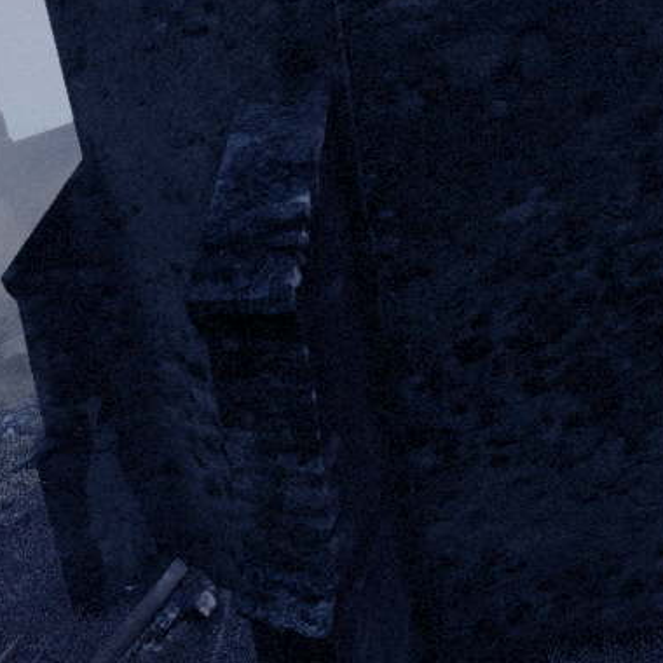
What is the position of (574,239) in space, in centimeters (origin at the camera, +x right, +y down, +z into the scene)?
(175, -69, 410)

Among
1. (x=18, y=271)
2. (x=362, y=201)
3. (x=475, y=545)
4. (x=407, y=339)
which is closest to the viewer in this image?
(x=362, y=201)

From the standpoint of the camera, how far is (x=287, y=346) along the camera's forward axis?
3.07 metres

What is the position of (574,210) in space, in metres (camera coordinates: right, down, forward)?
(1.73, -0.89, 4.03)

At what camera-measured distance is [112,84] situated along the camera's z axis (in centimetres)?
459

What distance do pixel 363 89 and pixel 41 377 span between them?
4186 mm

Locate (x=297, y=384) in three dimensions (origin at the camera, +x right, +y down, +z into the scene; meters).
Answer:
(-0.20, 0.27, 3.12)

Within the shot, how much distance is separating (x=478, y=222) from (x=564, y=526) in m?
2.57

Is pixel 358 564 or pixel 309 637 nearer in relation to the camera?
pixel 309 637

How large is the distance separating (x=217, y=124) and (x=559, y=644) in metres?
5.03

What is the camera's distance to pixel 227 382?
3.32 meters

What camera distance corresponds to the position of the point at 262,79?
3.51 metres

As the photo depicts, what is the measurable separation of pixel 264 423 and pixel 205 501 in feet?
10.3

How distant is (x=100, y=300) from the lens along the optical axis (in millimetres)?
5523

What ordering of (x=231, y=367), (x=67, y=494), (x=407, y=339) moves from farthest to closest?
(x=67, y=494), (x=407, y=339), (x=231, y=367)

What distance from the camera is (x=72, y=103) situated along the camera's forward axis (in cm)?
511

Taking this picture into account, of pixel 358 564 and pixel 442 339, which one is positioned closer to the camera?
pixel 358 564

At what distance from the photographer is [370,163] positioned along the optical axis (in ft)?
12.0

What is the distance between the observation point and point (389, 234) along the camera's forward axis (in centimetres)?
384

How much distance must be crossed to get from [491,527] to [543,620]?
1.00m

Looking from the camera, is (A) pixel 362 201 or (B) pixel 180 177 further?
(B) pixel 180 177

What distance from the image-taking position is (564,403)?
4.50 m

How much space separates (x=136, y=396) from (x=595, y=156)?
4.81 metres
